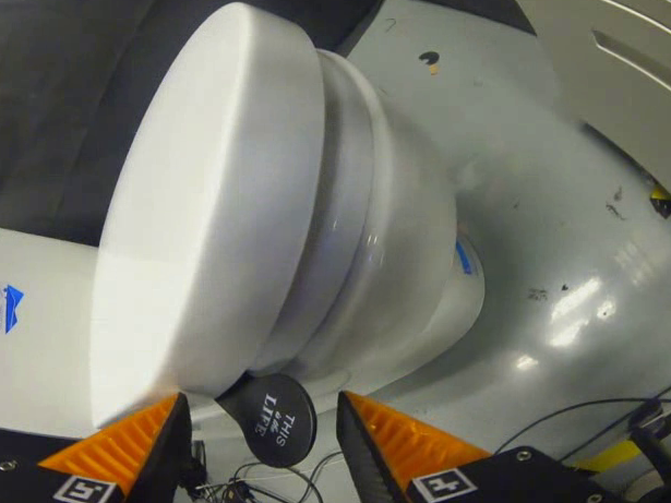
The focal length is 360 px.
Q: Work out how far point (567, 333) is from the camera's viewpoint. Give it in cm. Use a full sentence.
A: Looking through the camera, point (567, 333) is about 37.5 cm away.
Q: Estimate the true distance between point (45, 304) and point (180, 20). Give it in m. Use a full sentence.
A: The segment joining point (45, 304) and point (180, 20) has a length of 0.818 m.
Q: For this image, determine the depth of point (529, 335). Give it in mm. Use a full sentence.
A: Along the camera's viewing axis, point (529, 335) is 411 mm out.
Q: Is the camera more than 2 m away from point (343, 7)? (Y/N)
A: N
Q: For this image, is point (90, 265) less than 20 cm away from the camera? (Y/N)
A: N
